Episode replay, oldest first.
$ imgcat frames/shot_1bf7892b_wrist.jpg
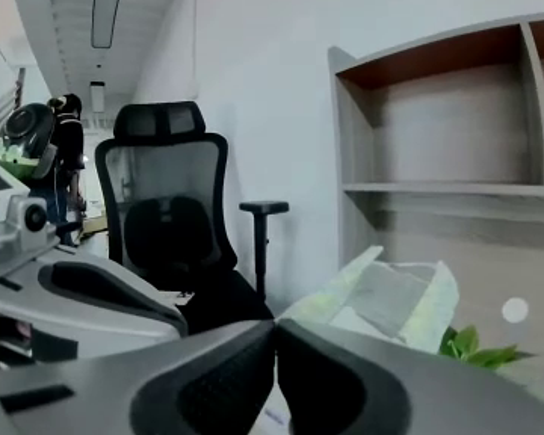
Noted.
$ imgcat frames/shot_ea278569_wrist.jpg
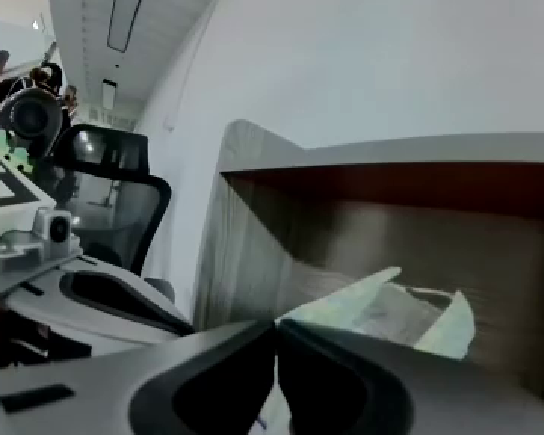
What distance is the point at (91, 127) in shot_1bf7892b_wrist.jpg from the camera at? approx. 3.842 m
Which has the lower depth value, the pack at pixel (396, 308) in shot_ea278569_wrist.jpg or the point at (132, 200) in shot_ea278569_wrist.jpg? the pack at pixel (396, 308) in shot_ea278569_wrist.jpg
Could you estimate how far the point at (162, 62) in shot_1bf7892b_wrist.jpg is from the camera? approx. 1.706 m
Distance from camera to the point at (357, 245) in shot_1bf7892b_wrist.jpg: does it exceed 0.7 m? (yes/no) no
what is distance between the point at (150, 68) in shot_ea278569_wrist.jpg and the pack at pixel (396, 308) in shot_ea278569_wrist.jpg approx. 3.539 m
